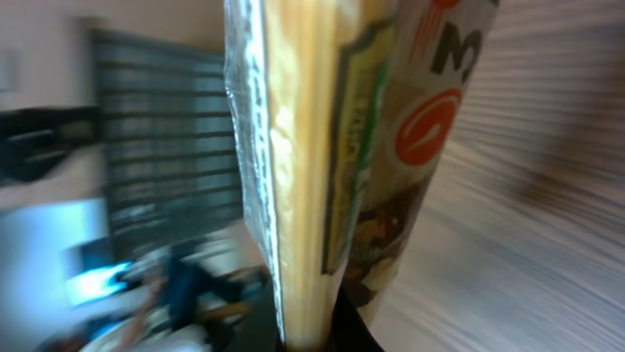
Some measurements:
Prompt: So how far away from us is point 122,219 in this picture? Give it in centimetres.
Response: 51.8 cm

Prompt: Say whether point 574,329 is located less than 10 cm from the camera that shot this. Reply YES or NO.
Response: NO

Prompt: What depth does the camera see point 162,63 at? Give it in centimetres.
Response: 49.8 cm

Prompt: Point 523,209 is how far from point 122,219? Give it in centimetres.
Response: 54.9 cm

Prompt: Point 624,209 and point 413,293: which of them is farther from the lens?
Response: point 413,293

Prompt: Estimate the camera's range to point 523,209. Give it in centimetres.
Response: 23.9 cm

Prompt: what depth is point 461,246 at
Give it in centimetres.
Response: 28.4 cm

